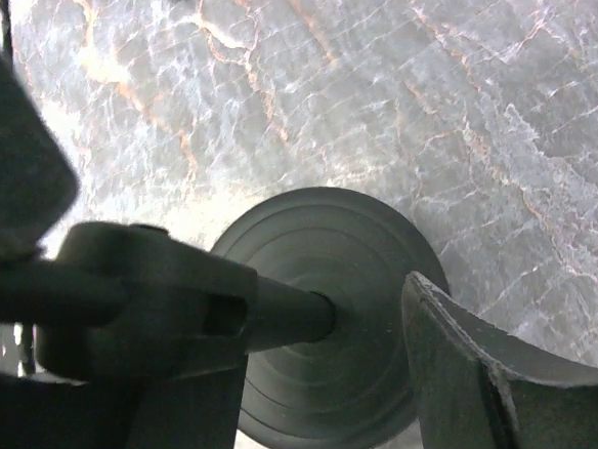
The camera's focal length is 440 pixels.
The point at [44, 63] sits 25.6 cm from the camera.
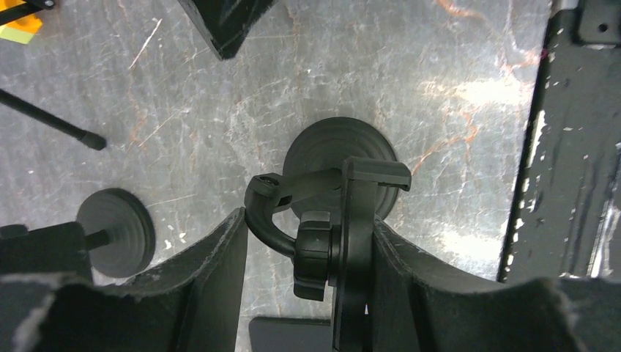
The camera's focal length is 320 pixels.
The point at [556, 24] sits 24.6 cm from the camera.
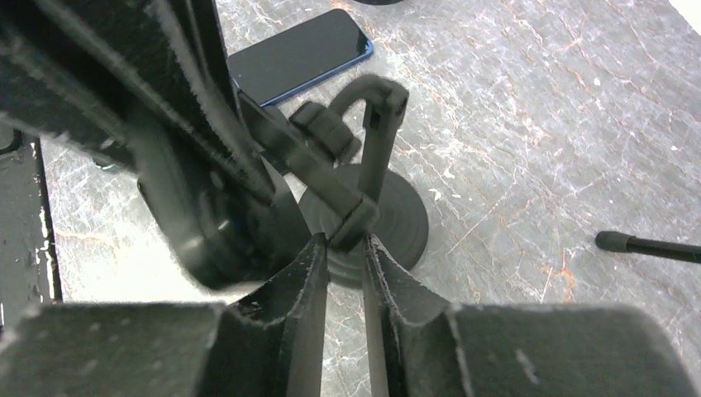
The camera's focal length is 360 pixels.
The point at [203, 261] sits 7.2 cm from the camera.
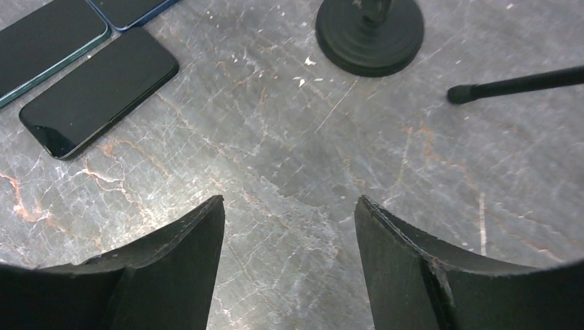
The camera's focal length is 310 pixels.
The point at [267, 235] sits 27.5 cm from the camera.
